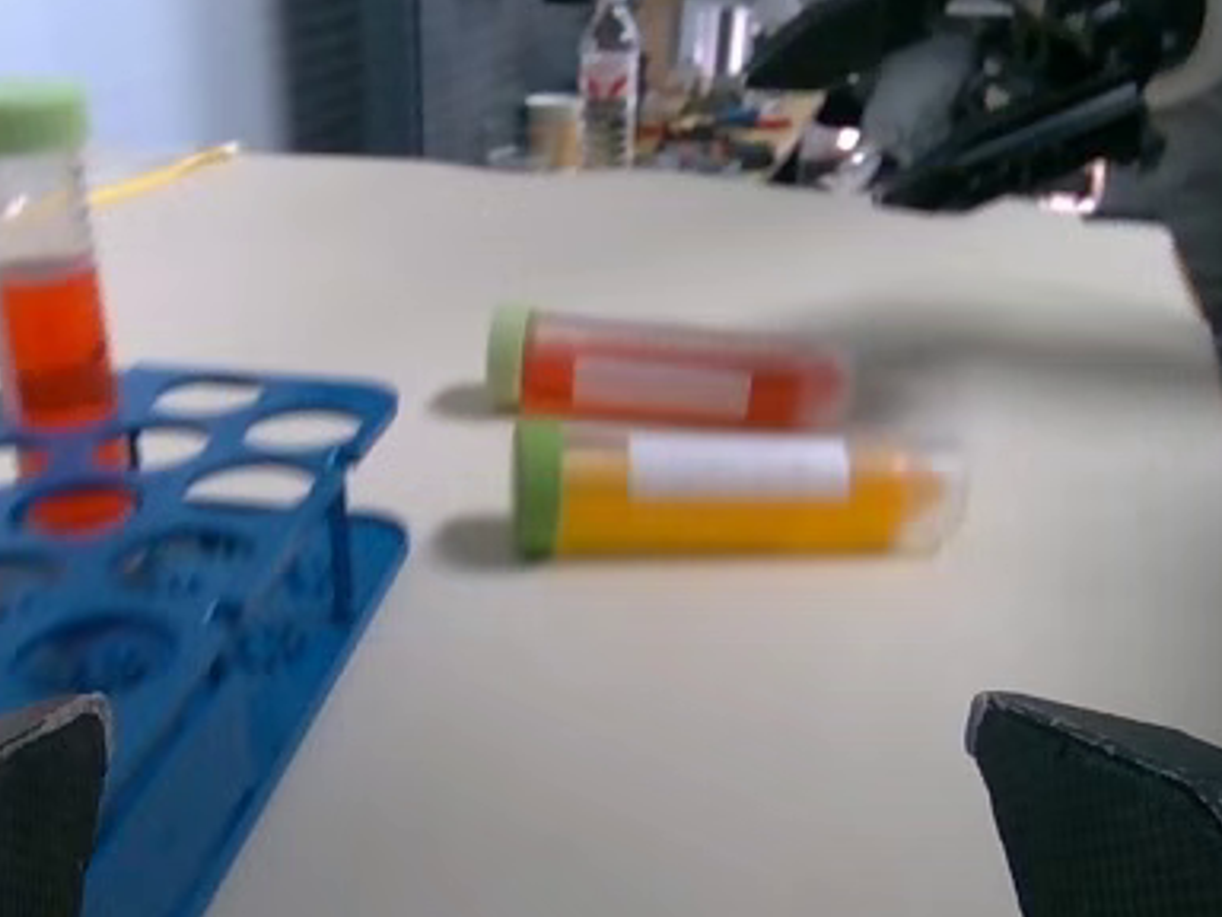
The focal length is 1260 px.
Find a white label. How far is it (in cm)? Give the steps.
Position in the image: (673, 466)
Endpoints: (631, 468), (851, 468)
Span in the image = 851 - 631 = 220 px
True span ≈ 5.7 cm
Depth = focal length · true span / span in the image = 1260 · 5.7 / 220 = 32.6 cm
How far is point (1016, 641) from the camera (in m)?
0.294
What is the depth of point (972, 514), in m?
0.352
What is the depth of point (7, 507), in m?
0.258
